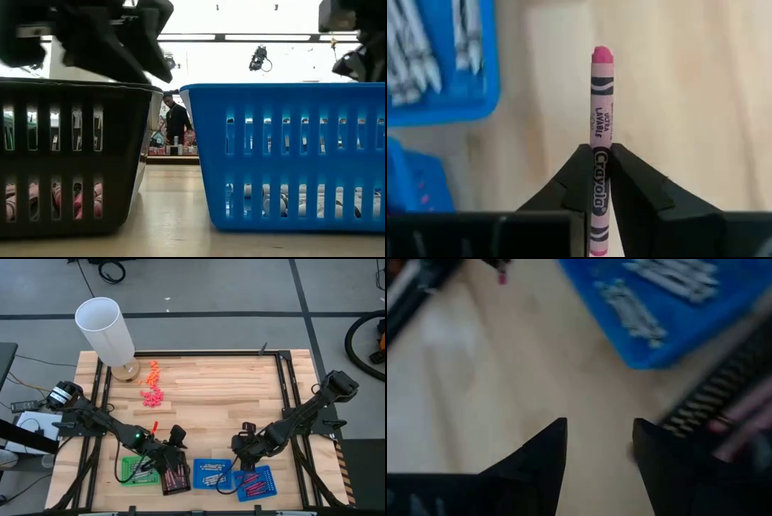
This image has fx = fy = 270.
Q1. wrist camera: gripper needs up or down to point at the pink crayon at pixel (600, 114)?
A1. up

